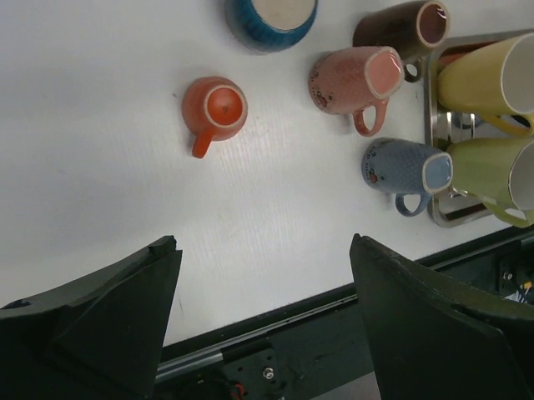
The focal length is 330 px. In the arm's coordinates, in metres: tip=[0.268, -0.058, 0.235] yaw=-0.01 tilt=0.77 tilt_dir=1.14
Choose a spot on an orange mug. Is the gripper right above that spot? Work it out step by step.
Orange mug: pixel (214, 104)
Spot straight below the gripper: (193, 184)
Error right in the picture ≈ 0.013 m
Error up in the picture ≈ 0.076 m
Picture right, in the arm's axes = (cos(yaw), sin(yaw)) = (cos(-0.01), sin(-0.01)) = (1.000, -0.010)
Picture up, in the arm's axes = (-sin(yaw), cos(yaw)) = (0.010, 1.000)
Move = error right * picture right + error up * picture up = 0.013 * (1.000, -0.010) + 0.076 * (0.010, 1.000) = (0.014, 0.076) m
Goal = tip + move = (0.268, -0.058) + (0.014, 0.076) = (0.282, 0.018) m
Distance to move = sqrt(0.014^2 + 0.076^2) = 0.077 m
Lined up (within 0.02 m)? 0.077 >= 0.02, so no
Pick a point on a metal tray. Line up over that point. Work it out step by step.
Metal tray: pixel (451, 208)
Spot straight below the gripper: (193, 184)
Error right in the picture ≈ 0.375 m
Error up in the picture ≈ -0.056 m
Picture right, in the arm's axes = (cos(yaw), sin(yaw)) = (cos(-0.01), sin(-0.01)) = (1.000, -0.010)
Picture up, in the arm's axes = (-sin(yaw), cos(yaw)) = (0.010, 1.000)
Move = error right * picture right + error up * picture up = 0.375 * (1.000, -0.010) + (-0.056) * (0.010, 1.000) = (0.374, -0.060) m
Goal = tip + move = (0.268, -0.058) + (0.374, -0.060) = (0.642, -0.118) m
Distance to move = sqrt(0.374^2 + (-0.060)^2) = 0.379 m
Lined up before the move (within 0.02 m)? 0.379 >= 0.02, so no
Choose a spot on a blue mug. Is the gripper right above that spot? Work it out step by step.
Blue mug: pixel (268, 25)
Spot straight below the gripper: (193, 184)
Error right in the picture ≈ 0.061 m
Error up in the picture ≈ 0.144 m
Picture right, in the arm's axes = (cos(yaw), sin(yaw)) = (cos(-0.01), sin(-0.01)) = (1.000, -0.010)
Picture up, in the arm's axes = (-sin(yaw), cos(yaw)) = (0.010, 1.000)
Move = error right * picture right + error up * picture up = 0.061 * (1.000, -0.010) + 0.144 * (0.010, 1.000) = (0.062, 0.143) m
Goal = tip + move = (0.268, -0.058) + (0.062, 0.143) = (0.330, 0.085) m
Distance to move = sqrt(0.062^2 + 0.143^2) = 0.156 m
Lined up (within 0.02 m)? 0.156 >= 0.02, so no
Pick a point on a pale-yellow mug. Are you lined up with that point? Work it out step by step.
Pale-yellow mug: pixel (488, 83)
Spot straight below the gripper: (193, 184)
Error right in the picture ≈ 0.303 m
Error up in the picture ≈ 0.104 m
Picture right, in the arm's axes = (cos(yaw), sin(yaw)) = (cos(-0.01), sin(-0.01)) = (1.000, -0.010)
Picture up, in the arm's axes = (-sin(yaw), cos(yaw)) = (0.010, 1.000)
Move = error right * picture right + error up * picture up = 0.303 * (1.000, -0.010) + 0.104 * (0.010, 1.000) = (0.304, 0.101) m
Goal = tip + move = (0.268, -0.058) + (0.304, 0.101) = (0.572, 0.043) m
Distance to move = sqrt(0.304^2 + 0.101^2) = 0.320 m
Lined up (within 0.02 m)? 0.320 >= 0.02, so no
